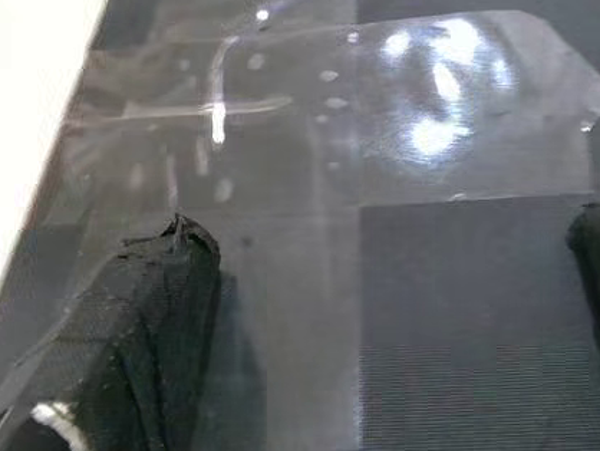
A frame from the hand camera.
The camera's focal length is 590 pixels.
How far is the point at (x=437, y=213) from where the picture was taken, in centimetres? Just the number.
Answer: 12.1
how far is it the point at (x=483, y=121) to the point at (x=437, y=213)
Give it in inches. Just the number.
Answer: 1.1
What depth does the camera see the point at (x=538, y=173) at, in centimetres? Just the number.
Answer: 12.0
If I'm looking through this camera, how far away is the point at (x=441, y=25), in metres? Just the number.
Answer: 0.150
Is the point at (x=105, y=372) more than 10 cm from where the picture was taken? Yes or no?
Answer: No
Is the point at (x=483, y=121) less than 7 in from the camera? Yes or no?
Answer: Yes
